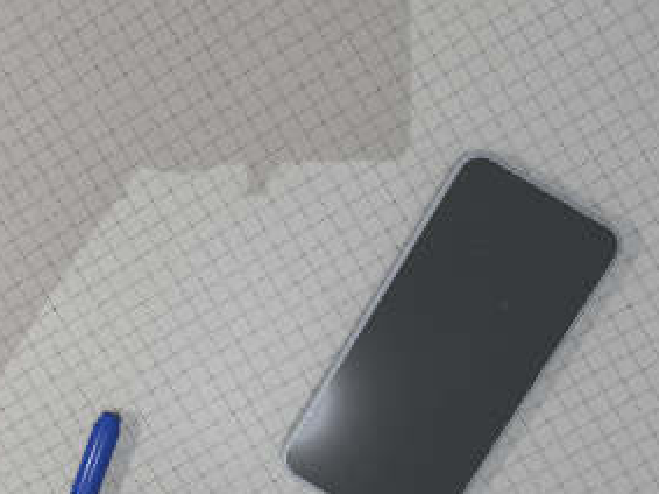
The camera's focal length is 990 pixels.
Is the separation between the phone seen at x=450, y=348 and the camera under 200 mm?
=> No.
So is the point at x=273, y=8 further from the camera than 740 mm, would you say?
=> No.
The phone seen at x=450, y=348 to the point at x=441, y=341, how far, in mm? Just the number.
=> 4
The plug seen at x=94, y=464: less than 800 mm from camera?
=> Yes.
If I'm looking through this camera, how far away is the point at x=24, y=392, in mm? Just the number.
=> 389
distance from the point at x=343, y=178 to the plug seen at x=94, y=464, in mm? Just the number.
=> 150
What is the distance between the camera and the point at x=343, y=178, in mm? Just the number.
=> 395
